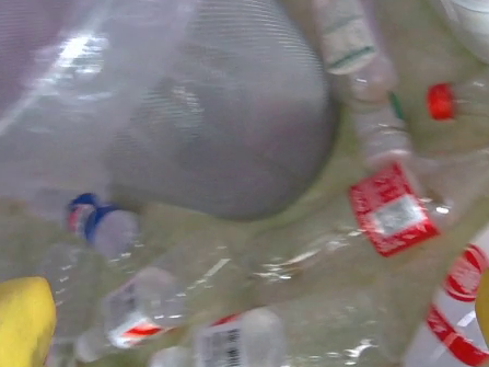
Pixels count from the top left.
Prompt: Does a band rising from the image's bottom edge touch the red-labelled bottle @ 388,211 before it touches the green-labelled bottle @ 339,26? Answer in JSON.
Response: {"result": "yes"}

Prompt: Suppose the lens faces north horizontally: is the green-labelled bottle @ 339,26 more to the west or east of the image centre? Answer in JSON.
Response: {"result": "east"}

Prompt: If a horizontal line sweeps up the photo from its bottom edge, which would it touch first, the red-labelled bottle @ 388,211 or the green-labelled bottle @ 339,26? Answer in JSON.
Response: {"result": "the red-labelled bottle"}

